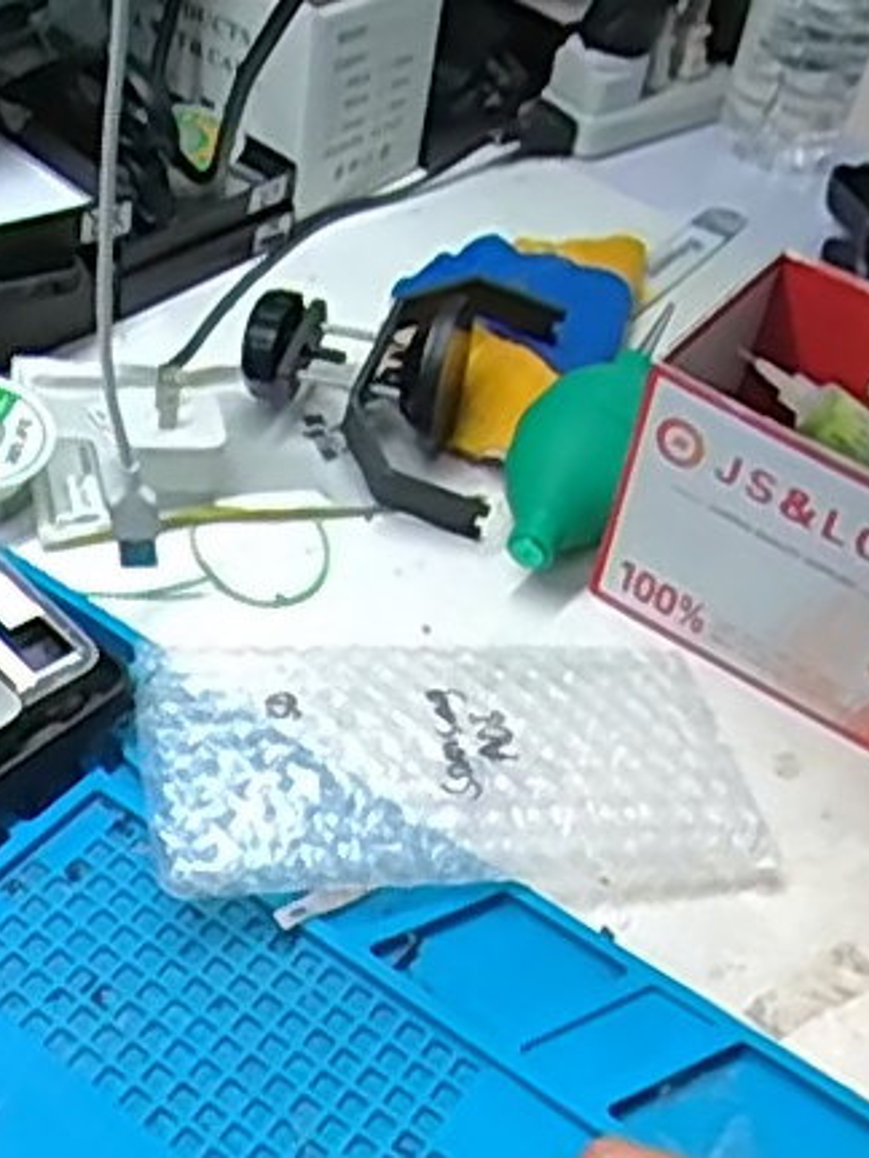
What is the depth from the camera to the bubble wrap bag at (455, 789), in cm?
43.5
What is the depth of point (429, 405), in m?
0.53
